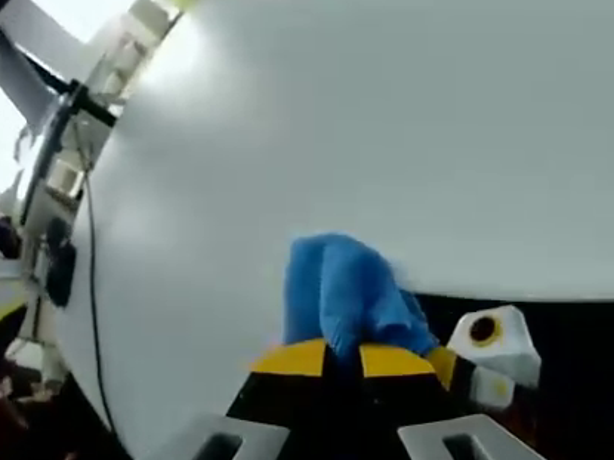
The camera sees the white counter at pixel (459,105) at a depth of 14.7 centimetres.
The 3D distance between the blue cloth at pixel (338,292) and pixel (403,92) comes to 13.0 centimetres.
Pixel (130,61) lies at roughly 332.7 centimetres from the camera.
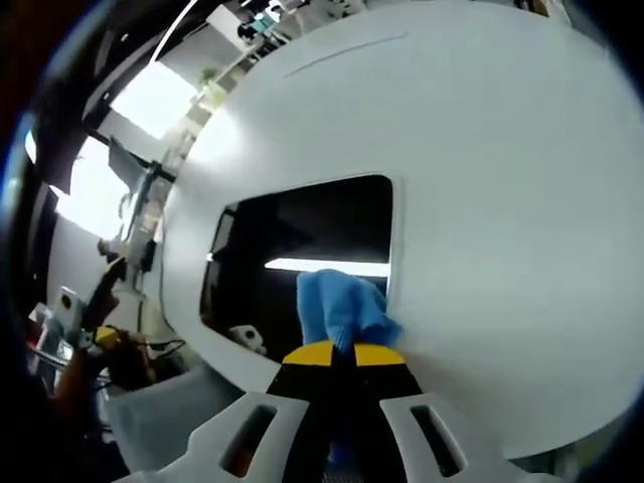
The camera sees pixel (249,156) at a depth of 29.0 centimetres.
The 3D distance between the cloth at pixel (340,307) and pixel (173,287) comes to 35.9 centimetres.
The cloth at pixel (340,307) lies at roughly 10.7 centimetres from the camera.
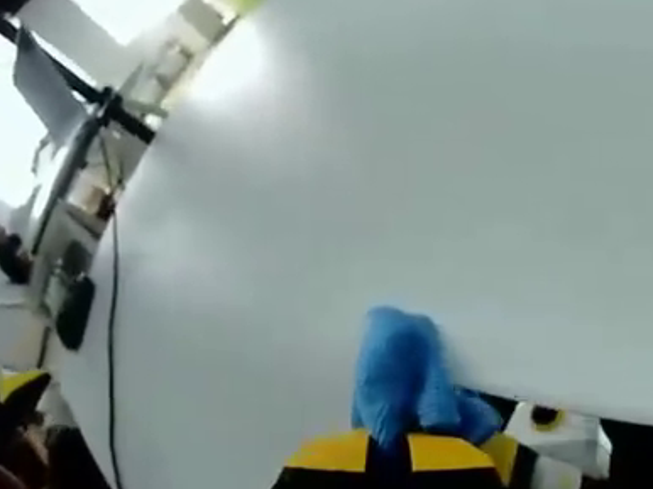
The camera sees the cloth at pixel (395,373) at a depth of 10.3 centimetres.
The 3D distance between the cloth at pixel (395,373) and pixel (444,462) comes to 3.3 centimetres.
Pixel (559,398) lies at roughly 9.9 centimetres from the camera.
